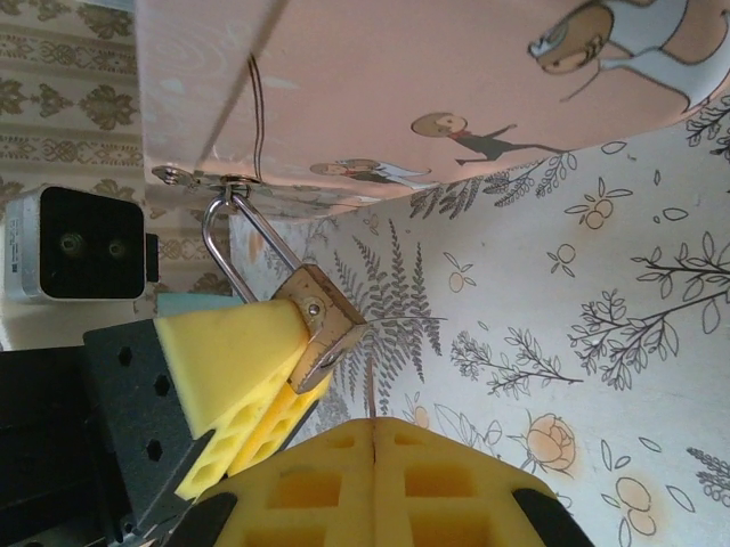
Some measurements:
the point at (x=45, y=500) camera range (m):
0.127
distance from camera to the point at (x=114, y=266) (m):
0.174
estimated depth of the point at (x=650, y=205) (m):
0.105
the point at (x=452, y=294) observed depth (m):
0.176
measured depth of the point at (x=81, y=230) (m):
0.163
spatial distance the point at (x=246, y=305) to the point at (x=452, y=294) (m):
0.084
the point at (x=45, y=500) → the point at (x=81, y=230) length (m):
0.090
